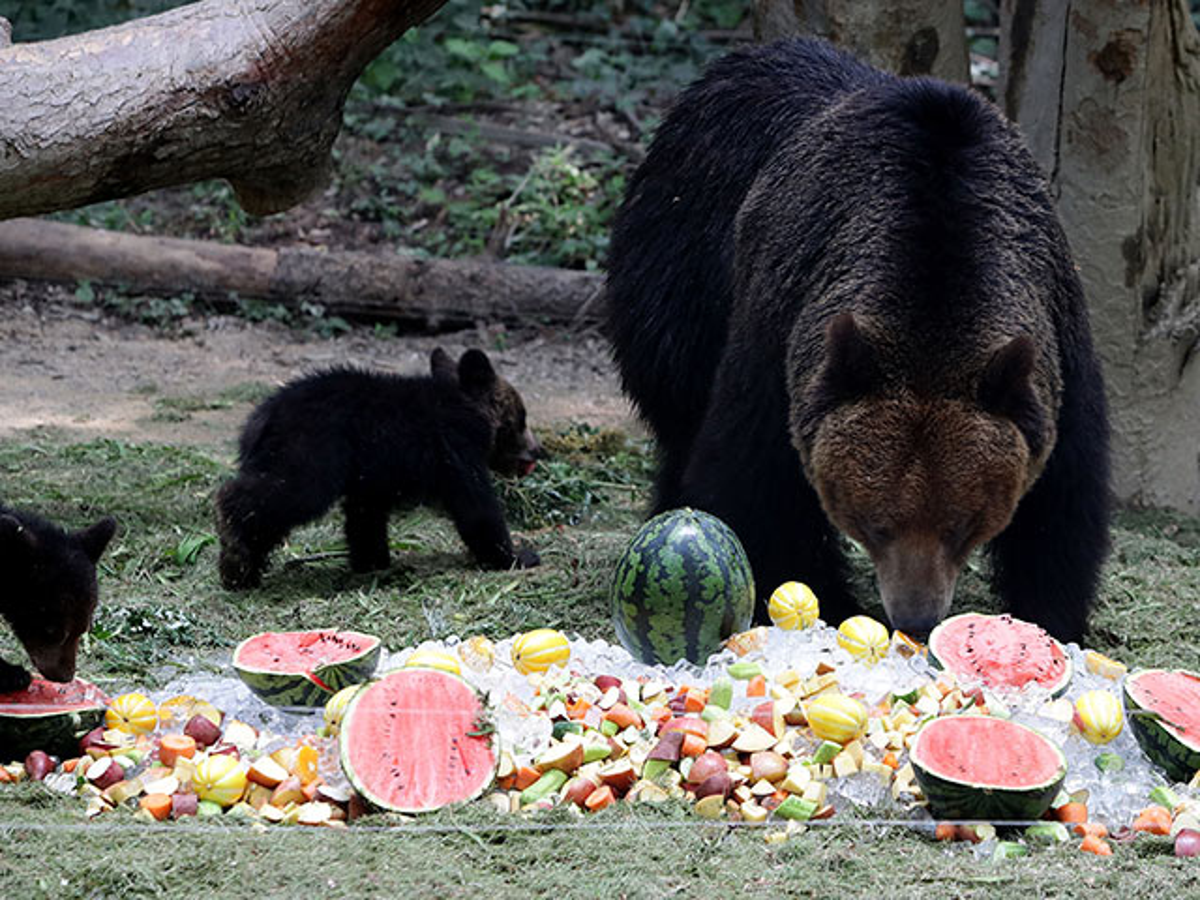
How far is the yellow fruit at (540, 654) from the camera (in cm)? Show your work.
Endpoints: (510, 651), (570, 651)
Physical size: about 18.2 cm
Apparent size = 570 - 510 = 60 px
Focal length: about 3110 px
Distance = focal length * physical size / apparent size = 3110 * 18.2 / 60 = 943.4 cm
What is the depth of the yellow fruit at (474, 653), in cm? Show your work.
Endpoints: (457, 652), (494, 652)
Physical size: about 11.1 cm
Apparent size = 494 - 457 = 37 px
Distance = focal length * physical size / apparent size = 3110 * 11.1 / 37 = 933.0 cm
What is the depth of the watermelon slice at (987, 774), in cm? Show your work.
Endpoints: (910, 763), (1066, 763)
Physical size: about 38.0 cm
Apparent size = 1066 - 910 = 156 px
Distance = focal length * physical size / apparent size = 3110 * 38.0 / 156 = 757.6 cm
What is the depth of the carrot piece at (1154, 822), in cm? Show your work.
Endpoints: (1131, 823), (1172, 822)
Physical size: about 9.7 cm
Apparent size = sqrt((1172 - 1131)^2 + (823 - 822)^2) = 41 px
Distance = focal length * physical size / apparent size = 3110 * 9.7 / 41 = 735.8 cm
